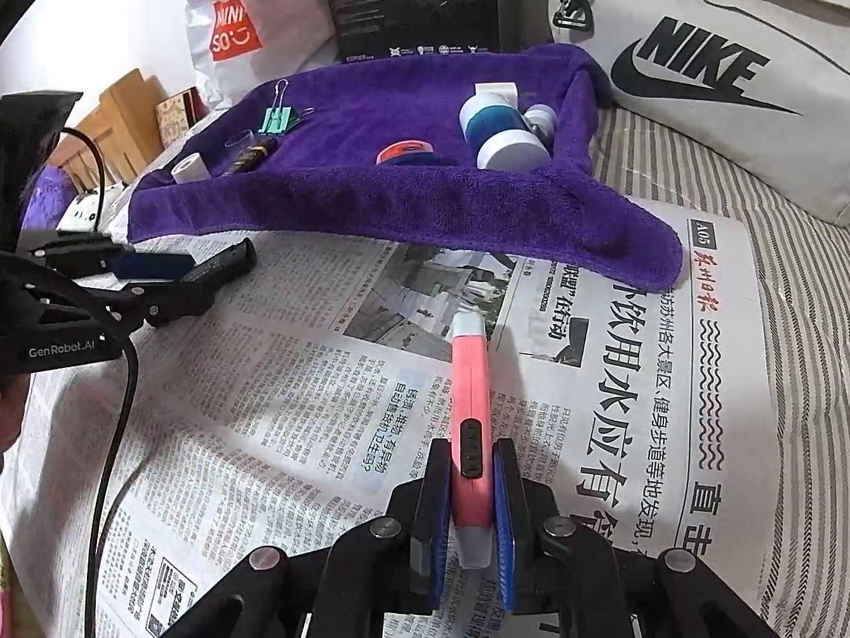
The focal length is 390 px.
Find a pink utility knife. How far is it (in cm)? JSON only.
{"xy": [469, 382], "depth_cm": 12.5}
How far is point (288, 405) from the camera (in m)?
0.141
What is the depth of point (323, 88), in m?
0.302
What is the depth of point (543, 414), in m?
0.132
